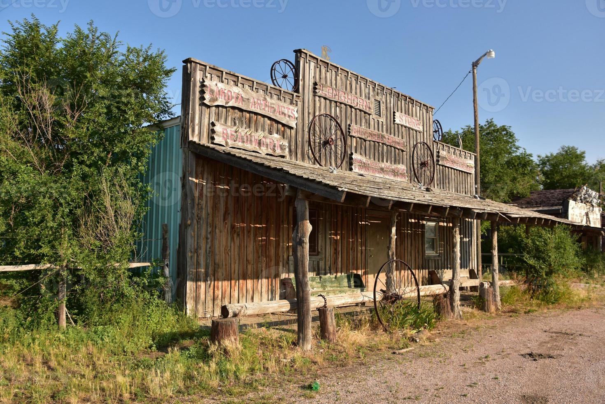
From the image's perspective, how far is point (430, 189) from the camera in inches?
545

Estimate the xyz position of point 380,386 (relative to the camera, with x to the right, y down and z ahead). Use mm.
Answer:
(931, 2205, 5453)

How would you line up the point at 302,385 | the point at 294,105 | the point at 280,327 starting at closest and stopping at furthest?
the point at 302,385, the point at 280,327, the point at 294,105

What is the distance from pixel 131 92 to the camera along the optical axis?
31.2ft

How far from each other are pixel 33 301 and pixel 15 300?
27cm

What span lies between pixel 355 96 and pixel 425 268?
5.96 m

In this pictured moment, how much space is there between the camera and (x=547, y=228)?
12922mm

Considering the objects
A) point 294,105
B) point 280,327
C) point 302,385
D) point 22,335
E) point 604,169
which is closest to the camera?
point 302,385

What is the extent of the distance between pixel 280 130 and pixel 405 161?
5.48 metres

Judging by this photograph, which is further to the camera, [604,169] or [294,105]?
[604,169]

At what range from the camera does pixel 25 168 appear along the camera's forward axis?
7.92m

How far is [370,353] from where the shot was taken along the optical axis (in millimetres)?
6980

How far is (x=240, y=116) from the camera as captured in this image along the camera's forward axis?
9.66 metres

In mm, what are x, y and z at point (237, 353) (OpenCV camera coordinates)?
(-871, 2038, 6105)

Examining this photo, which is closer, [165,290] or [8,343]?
[8,343]

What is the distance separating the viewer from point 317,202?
35.6 ft

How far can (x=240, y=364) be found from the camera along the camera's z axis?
232 inches

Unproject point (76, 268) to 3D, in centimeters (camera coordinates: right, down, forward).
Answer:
(-367, 108, 739)

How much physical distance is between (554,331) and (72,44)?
41.1ft

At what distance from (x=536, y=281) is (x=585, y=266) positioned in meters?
11.6

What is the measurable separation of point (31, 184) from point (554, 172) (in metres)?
49.5

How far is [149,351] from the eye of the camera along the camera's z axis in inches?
264

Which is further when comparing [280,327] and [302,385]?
[280,327]
